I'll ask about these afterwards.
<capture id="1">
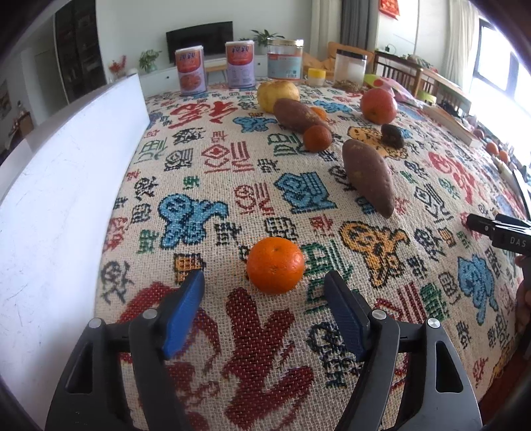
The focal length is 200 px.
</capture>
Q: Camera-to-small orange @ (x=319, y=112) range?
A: Roughly 23.7 cm
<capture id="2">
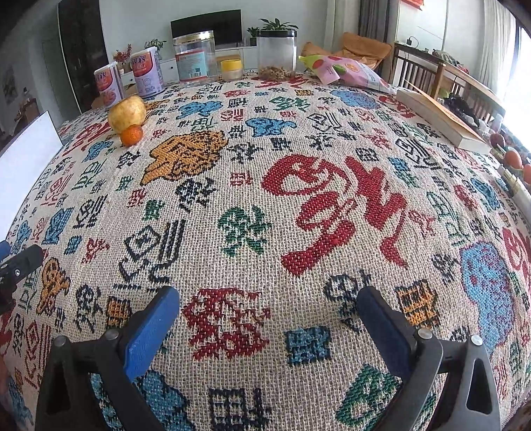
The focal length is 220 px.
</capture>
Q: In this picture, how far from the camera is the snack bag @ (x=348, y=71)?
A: Roughly 34.5 cm
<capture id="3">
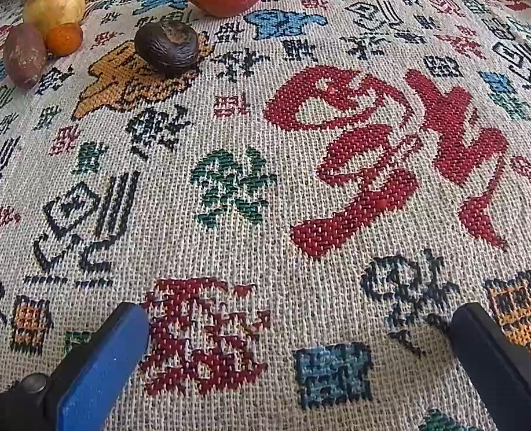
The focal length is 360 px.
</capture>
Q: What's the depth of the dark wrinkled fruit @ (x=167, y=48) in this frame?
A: Roughly 17.7 cm
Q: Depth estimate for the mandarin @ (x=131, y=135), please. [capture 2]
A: Roughly 22.0 cm
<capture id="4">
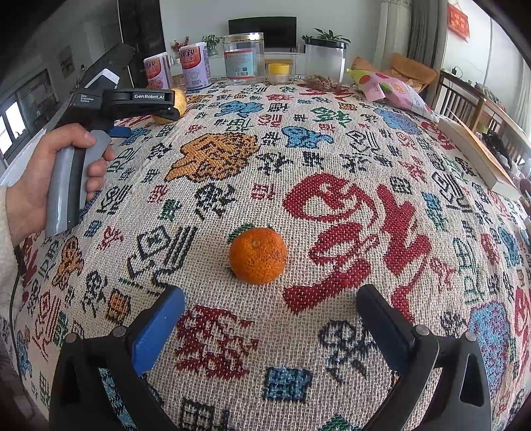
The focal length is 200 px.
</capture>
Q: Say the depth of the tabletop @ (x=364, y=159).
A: Roughly 18.0 cm
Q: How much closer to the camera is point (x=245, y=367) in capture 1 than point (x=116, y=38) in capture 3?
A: 15.2 cm
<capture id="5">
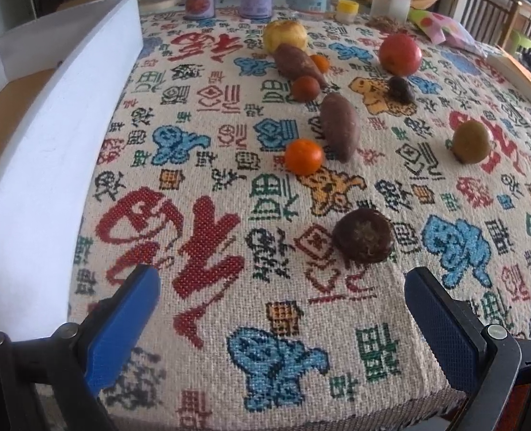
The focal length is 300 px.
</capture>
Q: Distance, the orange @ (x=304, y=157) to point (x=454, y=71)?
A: Roughly 41.0 cm
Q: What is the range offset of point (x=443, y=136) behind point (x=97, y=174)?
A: Roughly 5.2 cm
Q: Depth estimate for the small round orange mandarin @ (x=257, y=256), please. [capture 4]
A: Roughly 10.3 cm
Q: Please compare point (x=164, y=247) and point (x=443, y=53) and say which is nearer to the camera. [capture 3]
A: Point (x=164, y=247)
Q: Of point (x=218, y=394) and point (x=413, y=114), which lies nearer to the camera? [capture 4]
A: Point (x=218, y=394)
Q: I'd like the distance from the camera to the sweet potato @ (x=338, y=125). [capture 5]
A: Roughly 24.6 cm
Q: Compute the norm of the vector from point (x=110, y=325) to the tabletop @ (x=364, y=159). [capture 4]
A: Roughly 25.5 cm
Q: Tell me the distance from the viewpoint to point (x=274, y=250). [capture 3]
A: Roughly 12.6 cm
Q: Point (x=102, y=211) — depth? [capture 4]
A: Roughly 15.4 cm
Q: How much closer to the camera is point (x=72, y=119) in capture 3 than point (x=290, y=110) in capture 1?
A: 4.1 cm
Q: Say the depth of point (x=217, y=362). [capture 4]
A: Roughly 8.9 cm
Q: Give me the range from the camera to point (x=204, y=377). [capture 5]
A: Roughly 15.7 cm
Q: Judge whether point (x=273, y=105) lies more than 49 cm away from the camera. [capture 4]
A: No
